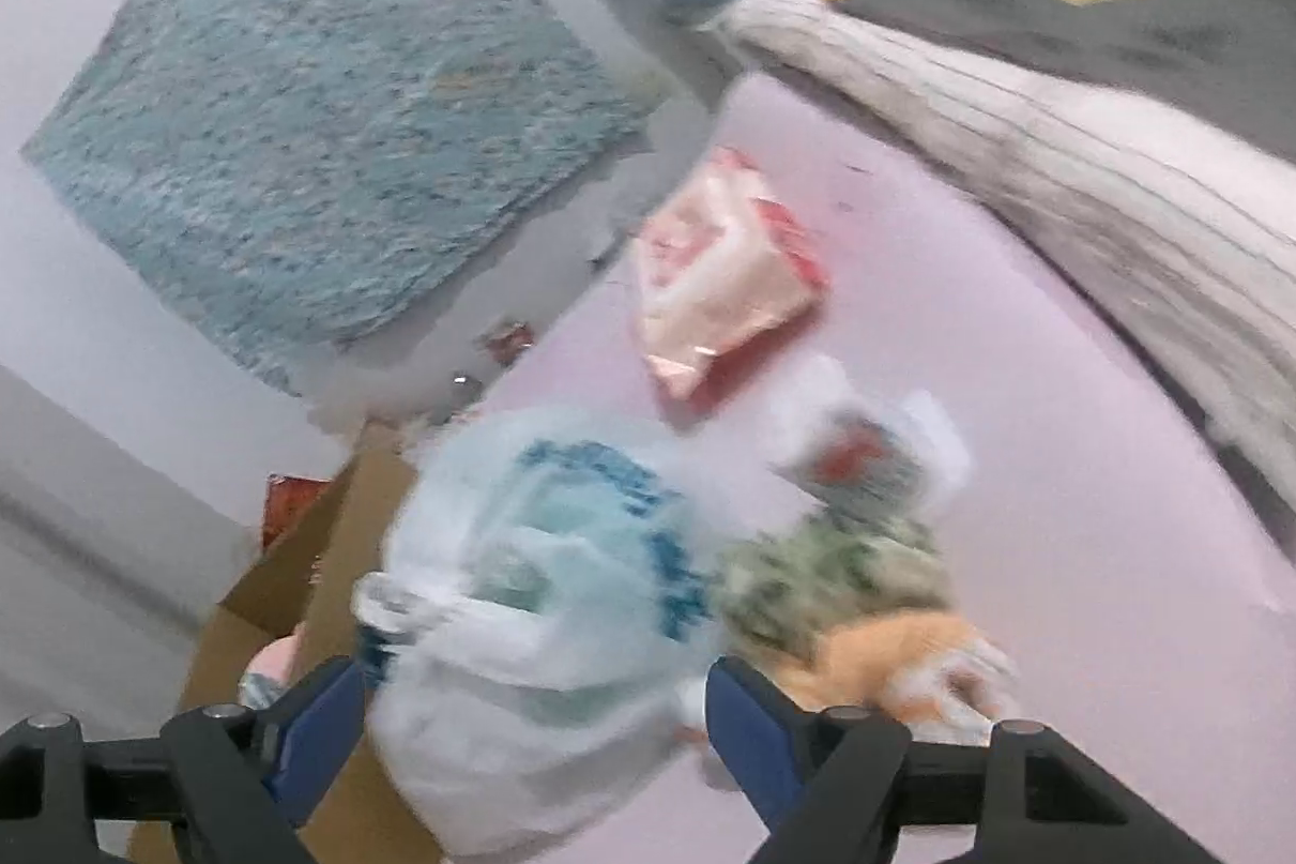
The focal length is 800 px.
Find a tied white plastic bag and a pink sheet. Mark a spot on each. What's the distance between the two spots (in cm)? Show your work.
Tied white plastic bag: at (552, 549), depth: about 37.1 cm
Pink sheet: at (1164, 636), depth: about 21.3 cm
Offset across the image: about 21.2 cm
Depth offset = 37.1 - 21.3 = 15.8 cm
Total distance = sqrt(offset across the image^2 + depth offset^2) = sqrt(21.2^2 + 15.8^2) = 26.4 cm
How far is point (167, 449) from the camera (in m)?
1.93
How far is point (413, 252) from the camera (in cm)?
189.7
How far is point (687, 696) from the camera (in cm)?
35.6
